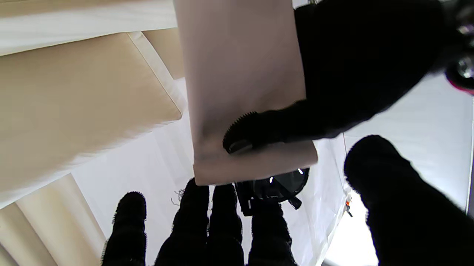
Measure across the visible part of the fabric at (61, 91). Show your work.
True span ≈ 20.1 cm
Endpoints: (40, 48), (93, 155)
Apparent span = √((93 - 40)² + (155 - 48)²) = 119 px
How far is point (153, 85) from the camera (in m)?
0.451
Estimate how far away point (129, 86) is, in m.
0.420
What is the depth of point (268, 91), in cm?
14.6
